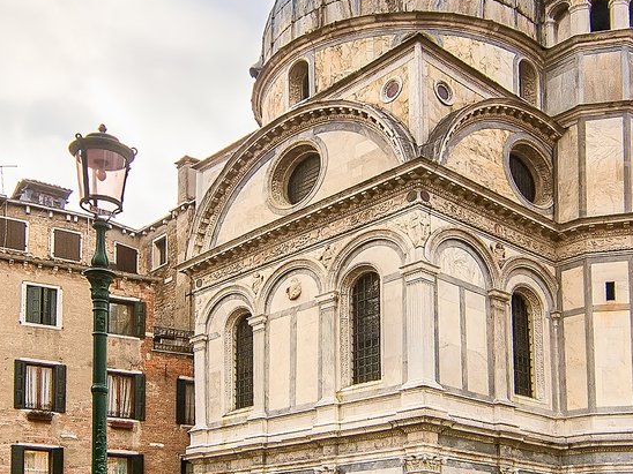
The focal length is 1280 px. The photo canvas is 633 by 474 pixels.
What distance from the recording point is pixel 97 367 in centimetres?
1324

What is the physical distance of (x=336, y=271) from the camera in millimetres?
30853

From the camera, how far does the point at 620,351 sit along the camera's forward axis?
104ft

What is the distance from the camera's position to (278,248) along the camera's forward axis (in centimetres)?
3285

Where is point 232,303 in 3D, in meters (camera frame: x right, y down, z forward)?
(-2.24, 1.79, 34.47)

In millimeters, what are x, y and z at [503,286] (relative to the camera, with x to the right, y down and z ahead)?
(4495, 1191, 30995)

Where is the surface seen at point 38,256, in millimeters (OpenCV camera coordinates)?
(-7974, 558, 36886)

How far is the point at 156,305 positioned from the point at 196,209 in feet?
18.7

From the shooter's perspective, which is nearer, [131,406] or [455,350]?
[455,350]

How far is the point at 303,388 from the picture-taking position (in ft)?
103

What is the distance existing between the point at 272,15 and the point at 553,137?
10255mm

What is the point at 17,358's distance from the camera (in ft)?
117

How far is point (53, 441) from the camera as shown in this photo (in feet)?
118

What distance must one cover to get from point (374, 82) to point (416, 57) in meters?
1.87

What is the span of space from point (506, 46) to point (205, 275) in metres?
10.5

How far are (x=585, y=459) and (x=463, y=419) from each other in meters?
4.52

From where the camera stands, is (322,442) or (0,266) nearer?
(322,442)

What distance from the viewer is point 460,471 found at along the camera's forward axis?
2860cm

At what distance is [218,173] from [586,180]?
32.9 feet

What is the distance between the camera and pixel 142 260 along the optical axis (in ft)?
142

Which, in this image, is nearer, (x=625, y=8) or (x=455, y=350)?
(x=455, y=350)
